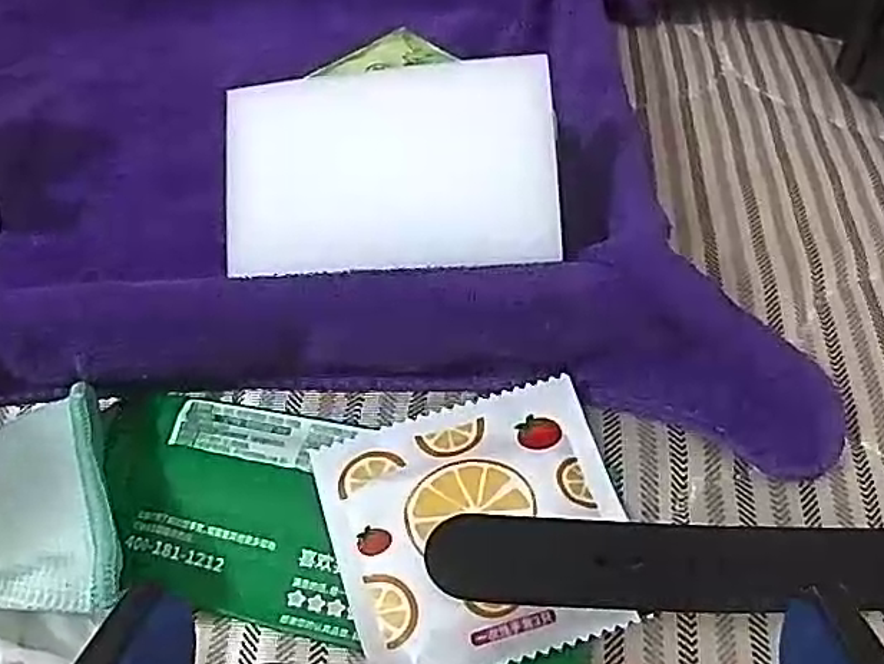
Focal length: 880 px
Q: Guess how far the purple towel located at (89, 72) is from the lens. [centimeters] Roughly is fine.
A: Depth: 32 cm.
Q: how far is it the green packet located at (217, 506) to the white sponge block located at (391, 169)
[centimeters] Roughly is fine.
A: They're about 9 cm apart.
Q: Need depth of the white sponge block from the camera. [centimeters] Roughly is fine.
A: Maybe 20 cm.
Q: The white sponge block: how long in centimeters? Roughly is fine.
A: 8 cm end to end.
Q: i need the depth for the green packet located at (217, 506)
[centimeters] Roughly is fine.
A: Looks like 20 cm.
